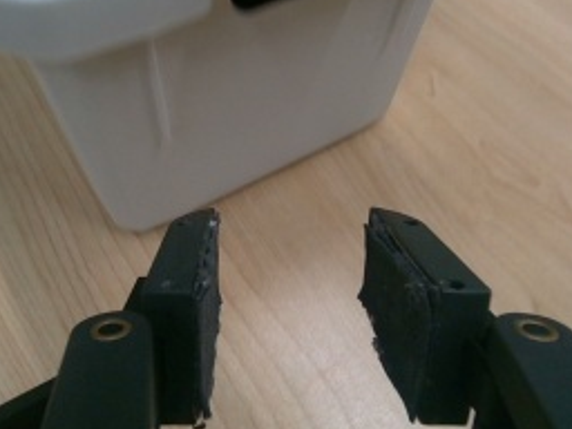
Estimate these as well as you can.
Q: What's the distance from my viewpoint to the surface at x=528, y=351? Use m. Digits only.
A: 0.066
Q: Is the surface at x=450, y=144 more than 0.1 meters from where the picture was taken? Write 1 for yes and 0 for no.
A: 1
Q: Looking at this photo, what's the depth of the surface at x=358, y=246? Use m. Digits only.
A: 0.229
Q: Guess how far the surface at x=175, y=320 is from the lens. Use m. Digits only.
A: 0.073
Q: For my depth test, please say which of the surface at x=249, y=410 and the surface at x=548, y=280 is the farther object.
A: surface at x=548, y=280
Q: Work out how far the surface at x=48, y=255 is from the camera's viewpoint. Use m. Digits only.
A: 0.214
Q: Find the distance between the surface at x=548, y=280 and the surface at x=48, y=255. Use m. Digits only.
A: 0.227
